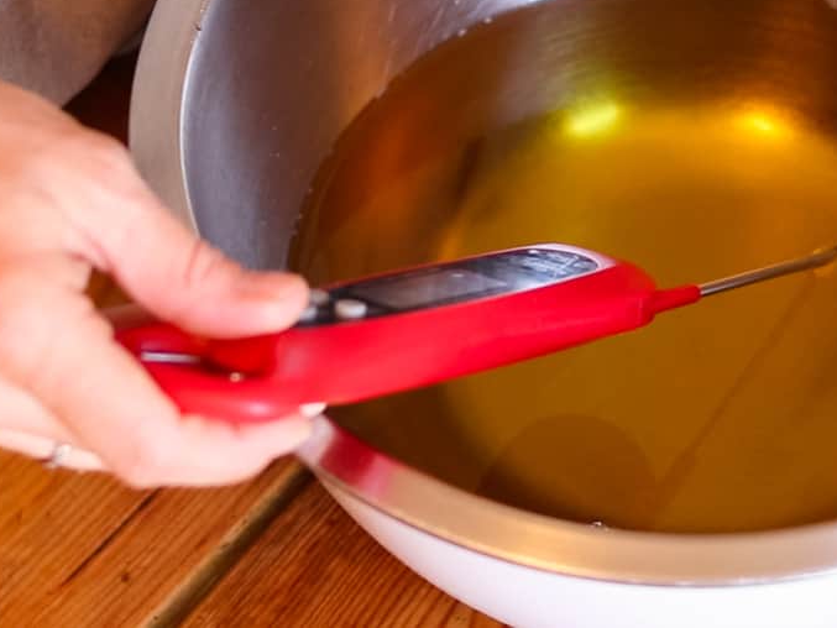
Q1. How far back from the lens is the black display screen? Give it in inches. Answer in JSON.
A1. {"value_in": 22.3}

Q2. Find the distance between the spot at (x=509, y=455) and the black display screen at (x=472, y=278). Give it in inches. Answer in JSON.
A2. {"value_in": 5.2}

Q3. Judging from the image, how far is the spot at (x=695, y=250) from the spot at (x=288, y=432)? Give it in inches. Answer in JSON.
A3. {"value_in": 10.3}

